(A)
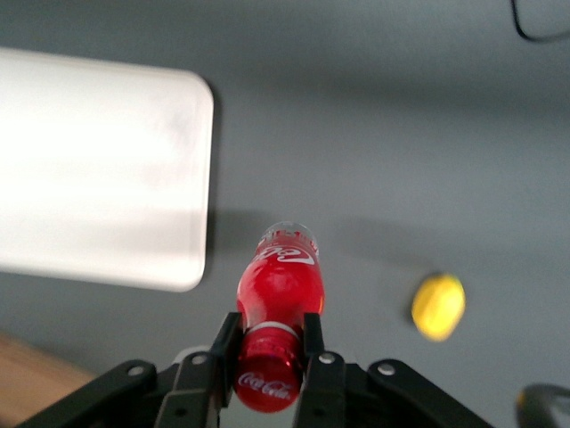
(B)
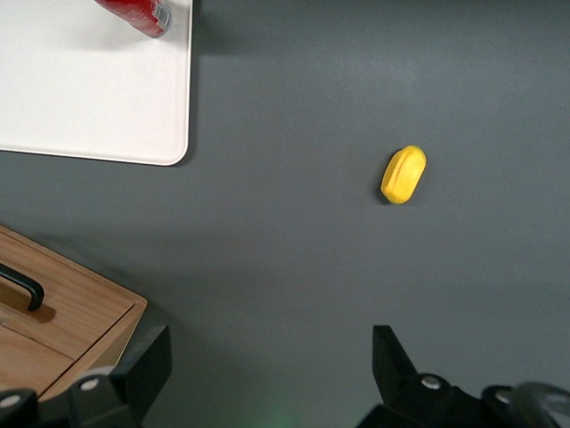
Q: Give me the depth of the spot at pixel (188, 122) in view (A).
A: roughly 15.9 in
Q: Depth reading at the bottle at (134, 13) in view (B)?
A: roughly 14.9 in
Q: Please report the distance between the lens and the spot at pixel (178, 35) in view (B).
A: roughly 18.1 in
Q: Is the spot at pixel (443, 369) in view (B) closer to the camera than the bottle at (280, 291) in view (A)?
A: no
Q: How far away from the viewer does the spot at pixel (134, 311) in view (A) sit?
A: roughly 18.6 in
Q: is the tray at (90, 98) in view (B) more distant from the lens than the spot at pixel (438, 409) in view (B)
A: yes
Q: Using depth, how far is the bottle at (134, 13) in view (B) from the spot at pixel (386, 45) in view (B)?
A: roughly 12.4 in
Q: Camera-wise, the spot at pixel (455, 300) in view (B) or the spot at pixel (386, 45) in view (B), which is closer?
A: the spot at pixel (386, 45) in view (B)
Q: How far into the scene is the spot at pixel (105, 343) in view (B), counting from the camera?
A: roughly 16.3 in
